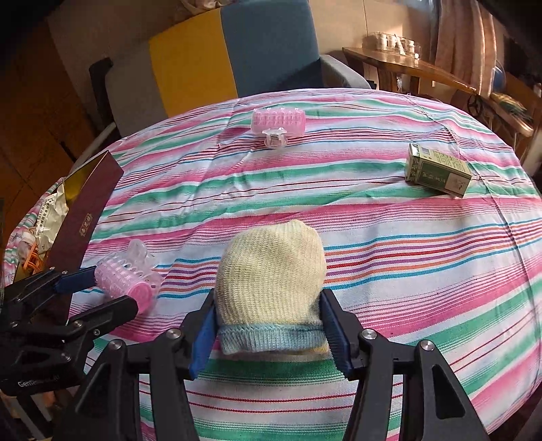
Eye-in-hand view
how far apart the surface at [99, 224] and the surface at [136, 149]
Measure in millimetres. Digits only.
191

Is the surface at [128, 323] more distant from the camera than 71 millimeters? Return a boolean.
true

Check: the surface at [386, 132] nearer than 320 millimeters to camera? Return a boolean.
true

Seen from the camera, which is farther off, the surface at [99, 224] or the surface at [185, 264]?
surface at [99, 224]

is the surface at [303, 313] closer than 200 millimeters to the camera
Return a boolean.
true

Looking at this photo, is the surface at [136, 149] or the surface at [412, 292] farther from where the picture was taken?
surface at [136, 149]

